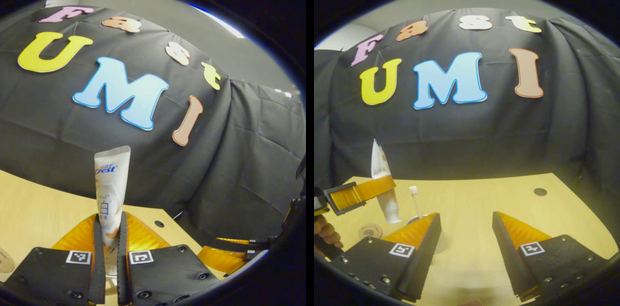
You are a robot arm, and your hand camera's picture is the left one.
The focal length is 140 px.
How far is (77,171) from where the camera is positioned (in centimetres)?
56.9

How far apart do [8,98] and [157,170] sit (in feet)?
2.985

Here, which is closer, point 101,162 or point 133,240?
point 133,240

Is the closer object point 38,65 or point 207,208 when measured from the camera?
point 38,65

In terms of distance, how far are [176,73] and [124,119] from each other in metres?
0.497

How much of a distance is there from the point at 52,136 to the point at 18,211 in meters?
0.391

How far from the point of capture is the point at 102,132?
58.9 cm

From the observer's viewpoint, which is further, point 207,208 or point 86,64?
point 207,208

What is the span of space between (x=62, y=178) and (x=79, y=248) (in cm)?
61.3

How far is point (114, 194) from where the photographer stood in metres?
0.101

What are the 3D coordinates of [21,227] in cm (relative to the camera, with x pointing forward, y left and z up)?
(16.6, 31.0, -22.5)

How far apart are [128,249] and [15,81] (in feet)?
2.478

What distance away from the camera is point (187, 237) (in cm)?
57.6

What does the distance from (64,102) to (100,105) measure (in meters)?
0.167

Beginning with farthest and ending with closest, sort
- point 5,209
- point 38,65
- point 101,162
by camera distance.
point 38,65 → point 5,209 → point 101,162

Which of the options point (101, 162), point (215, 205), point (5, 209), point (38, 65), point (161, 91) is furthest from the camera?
point (215, 205)

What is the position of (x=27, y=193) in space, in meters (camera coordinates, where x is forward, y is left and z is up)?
(0.303, 0.422, -0.166)

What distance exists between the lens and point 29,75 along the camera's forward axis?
12.51 inches

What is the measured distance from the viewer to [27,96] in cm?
34.8

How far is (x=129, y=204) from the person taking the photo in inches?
30.64

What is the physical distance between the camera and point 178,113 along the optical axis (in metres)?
0.782

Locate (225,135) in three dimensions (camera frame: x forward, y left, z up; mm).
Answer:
(989, -605, 155)

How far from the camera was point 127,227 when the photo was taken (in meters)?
0.101
